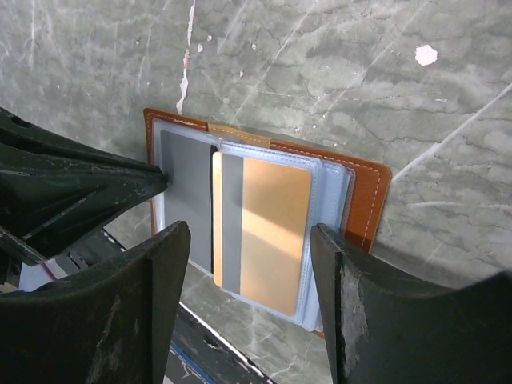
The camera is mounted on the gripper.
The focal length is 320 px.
**Quick sanity check: is the orange card at pixel 268,232 closer than 1.2 inches to the end effector tips? (yes/no)**
Yes.

